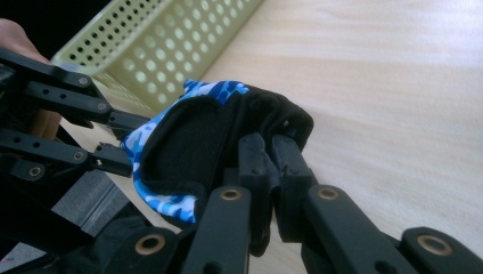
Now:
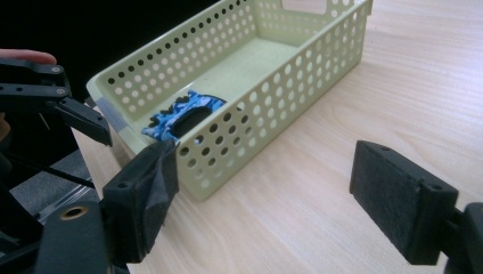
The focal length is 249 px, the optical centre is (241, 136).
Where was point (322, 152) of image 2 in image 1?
[259, 47]
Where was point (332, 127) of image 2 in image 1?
[265, 28]
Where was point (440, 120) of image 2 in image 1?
out of view
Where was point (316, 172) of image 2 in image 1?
[254, 63]
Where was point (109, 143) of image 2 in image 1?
moved
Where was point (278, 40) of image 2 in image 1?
out of view
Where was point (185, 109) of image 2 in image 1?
hidden
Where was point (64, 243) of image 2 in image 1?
on the gripper
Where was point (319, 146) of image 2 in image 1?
[256, 45]
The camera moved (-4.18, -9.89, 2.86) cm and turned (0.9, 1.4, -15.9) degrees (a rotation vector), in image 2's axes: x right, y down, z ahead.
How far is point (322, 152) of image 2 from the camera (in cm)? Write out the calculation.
Same point in image 1: (259, 47)
Lens distortion: small
Without the rotation = (259, 47) rotated by (-0.9, -1.4, 15.9) degrees = (276, 59)
Shift in y = 59 - 152 = -93 px
Pixels from centre = 59 - 136 = -77 px
Depth = (focal length × move down - pixels from centre × move ahead) / shift = (249 × (-9.89) - (-77) × 2.86) / (-93) = (-2462.61 - (-220.22)) / (-93) = -2242.39 / (-93) = 24.1 cm
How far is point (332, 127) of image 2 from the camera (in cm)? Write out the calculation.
Same point in image 1: (265, 28)
Lens distortion: small
Without the rotation = (265, 28) rotated by (-0.9, -1.4, 15.9) degrees = (287, 43)
Shift in y = 43 - 127 = -84 px
Pixels from centre = 43 - 136 = -93 px
Depth = (focal length × move down - pixels from centre × move ahead) / shift = (249 × (-9.89) - (-93) × 2.86) / (-84) = (-2462.61 - (-265.98)) / (-84) = -2196.63 / (-84) = 26.2 cm
